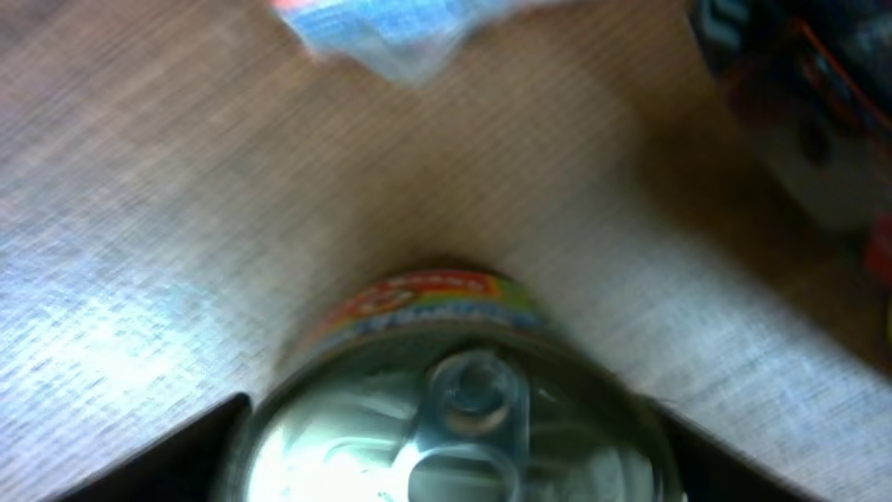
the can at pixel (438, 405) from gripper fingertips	2.9 cm
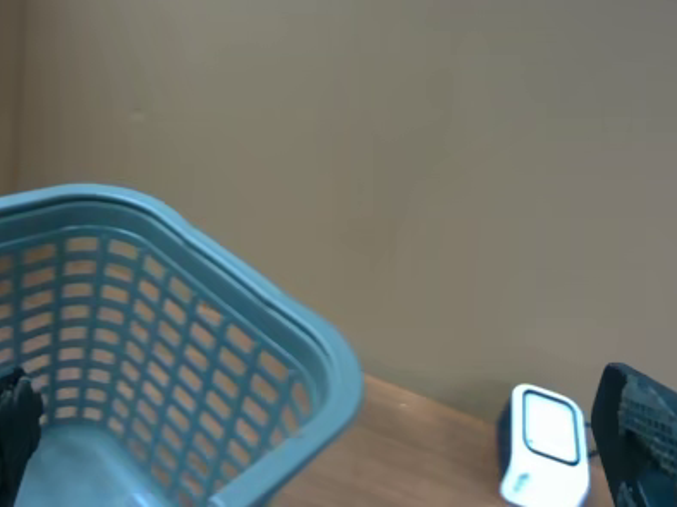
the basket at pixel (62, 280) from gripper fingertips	44.0 cm
